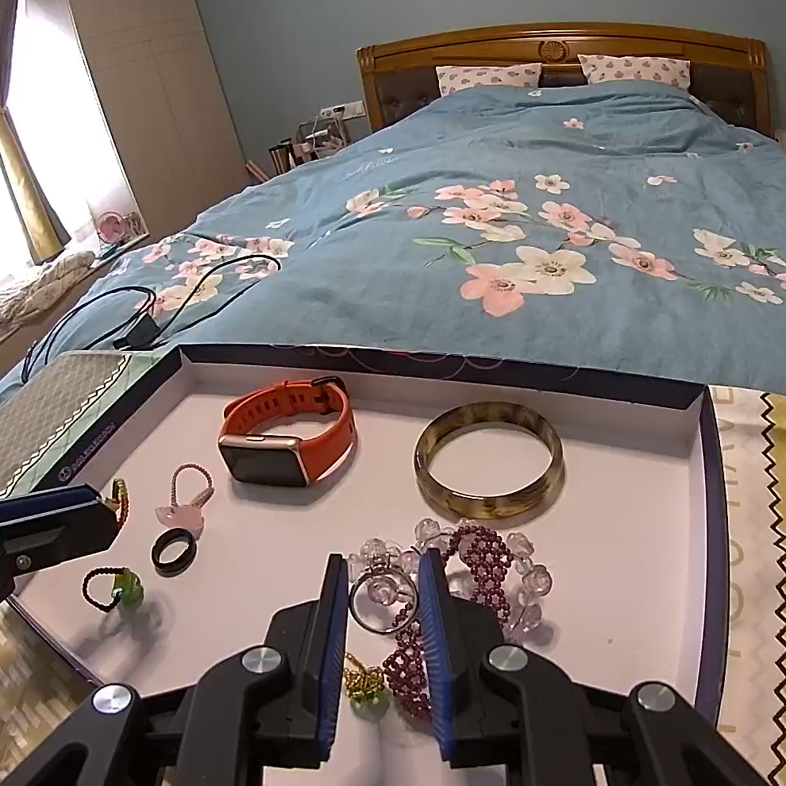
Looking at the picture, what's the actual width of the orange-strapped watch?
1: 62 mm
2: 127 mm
1
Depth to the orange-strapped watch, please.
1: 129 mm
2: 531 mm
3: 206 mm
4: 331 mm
3
